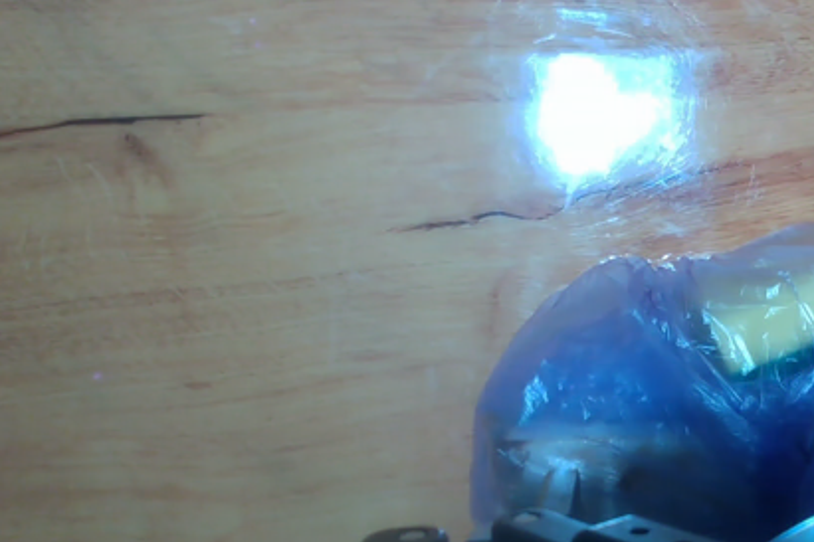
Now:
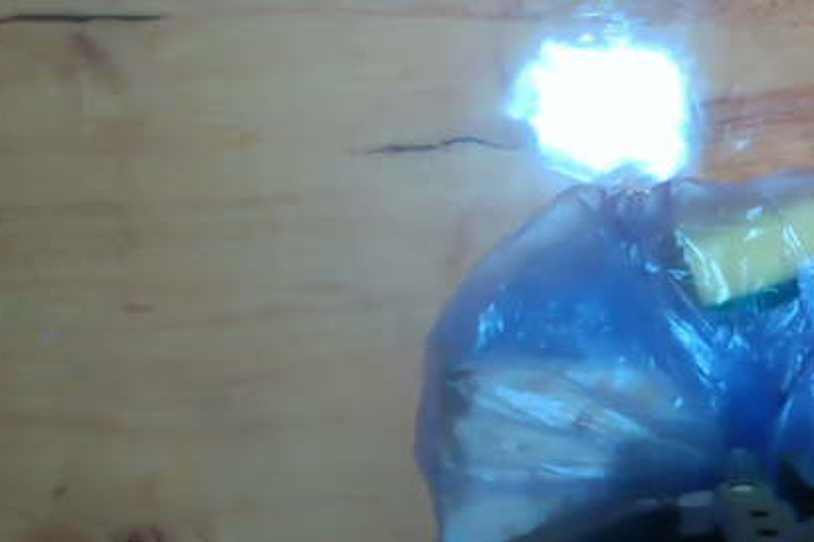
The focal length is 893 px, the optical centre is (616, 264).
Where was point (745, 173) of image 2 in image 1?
[754, 230]
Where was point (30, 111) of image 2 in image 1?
[86, 209]
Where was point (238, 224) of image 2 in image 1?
[287, 303]
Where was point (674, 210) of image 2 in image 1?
[698, 286]
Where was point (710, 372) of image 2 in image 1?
[740, 437]
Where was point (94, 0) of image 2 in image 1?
[139, 103]
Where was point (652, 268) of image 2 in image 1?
[682, 343]
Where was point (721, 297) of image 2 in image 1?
[747, 368]
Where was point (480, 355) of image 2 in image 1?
[528, 424]
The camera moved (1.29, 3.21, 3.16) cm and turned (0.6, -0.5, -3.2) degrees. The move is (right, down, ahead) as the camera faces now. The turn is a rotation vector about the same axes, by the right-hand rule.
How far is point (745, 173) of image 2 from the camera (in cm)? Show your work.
Same point in image 1: (754, 230)
Lens distortion: small
Without the rotation = (754, 230) rotated by (-0.6, 0.5, 3.2) degrees = (763, 247)
Parallax in y = 247 - 173 = 74 px
Pixels from centre = 247 - 264 = -17 px
Depth = (focal length × move down - pixels from centre × move ahead) / parallax = (893 × 3.21 - (-17) × 3.16) / 74 = (2866.53 - (-53.72)) / 74 = 2920.25 / 74 = 39.5 cm
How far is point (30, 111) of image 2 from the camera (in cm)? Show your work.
Same point in image 1: (86, 209)
Lens distortion: small
Without the rotation = (86, 209) rotated by (-0.6, 0.5, 3.2) degrees = (100, 190)
Parallax in y = 190 - 111 = 79 px
Pixels from centre = 190 - 264 = -74 px
Depth = (focal length × move down - pixels from centre × move ahead) / parallax = (893 × 3.21 - (-74) × 3.16) / 79 = (2866.53 - (-233.84)) / 79 = 3100.37 / 79 = 39.2 cm
